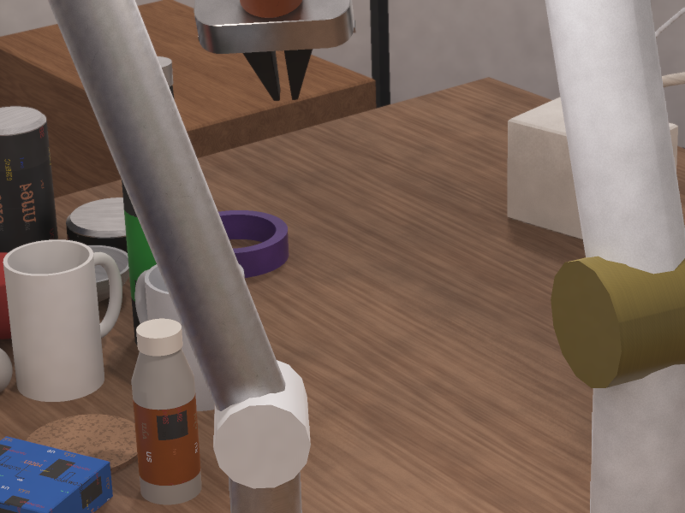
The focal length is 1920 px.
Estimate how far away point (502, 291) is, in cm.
160.3
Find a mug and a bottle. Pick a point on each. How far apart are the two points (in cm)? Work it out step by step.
Mug: at (58, 317), depth ≈ 142.1 cm
Bottle: at (165, 415), depth ≈ 127.9 cm
Difference across the image ≈ 11.0 cm
Depth difference = 142.1 - 127.9 = 14.2 cm
Straight-line distance = √(difference across the image² + depth difference²) = √(11.0² + 14.2²) = 18.0 cm
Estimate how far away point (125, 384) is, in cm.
147.1
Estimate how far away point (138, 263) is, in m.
1.493
